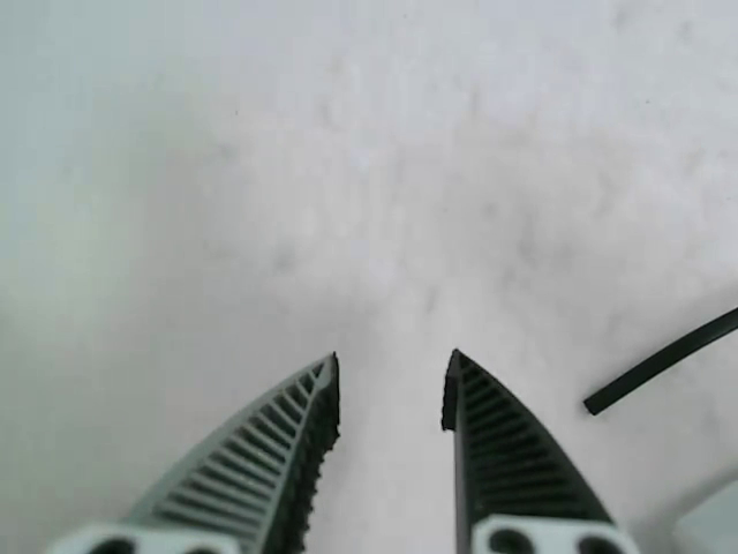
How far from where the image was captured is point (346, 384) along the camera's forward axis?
6.11 inches

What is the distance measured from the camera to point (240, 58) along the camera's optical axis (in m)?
0.170

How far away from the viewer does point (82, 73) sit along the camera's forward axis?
7.01 inches

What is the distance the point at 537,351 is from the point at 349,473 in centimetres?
6.4

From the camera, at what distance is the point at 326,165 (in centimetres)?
16.3

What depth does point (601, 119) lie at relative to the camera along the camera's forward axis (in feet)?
0.497

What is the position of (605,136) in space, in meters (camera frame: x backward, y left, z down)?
(-0.151, -0.071, -0.038)

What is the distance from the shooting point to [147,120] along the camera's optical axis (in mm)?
173

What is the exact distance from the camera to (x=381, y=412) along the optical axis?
6.02 inches

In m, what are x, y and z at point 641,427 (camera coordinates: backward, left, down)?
(-0.143, -0.077, 0.043)

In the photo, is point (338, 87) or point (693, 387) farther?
point (338, 87)

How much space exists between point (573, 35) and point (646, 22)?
0.020 meters

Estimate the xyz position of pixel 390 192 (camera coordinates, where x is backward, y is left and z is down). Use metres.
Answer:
(-0.159, -0.010, -0.024)

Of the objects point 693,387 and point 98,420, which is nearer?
point 693,387

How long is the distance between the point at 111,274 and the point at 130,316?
1.6 centimetres

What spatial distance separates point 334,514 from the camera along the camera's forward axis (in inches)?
5.96

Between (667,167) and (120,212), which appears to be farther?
(120,212)

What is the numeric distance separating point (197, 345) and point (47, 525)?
0.239 feet

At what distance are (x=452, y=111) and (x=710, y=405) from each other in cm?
10.8

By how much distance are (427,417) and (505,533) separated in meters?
0.070

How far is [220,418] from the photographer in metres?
0.159
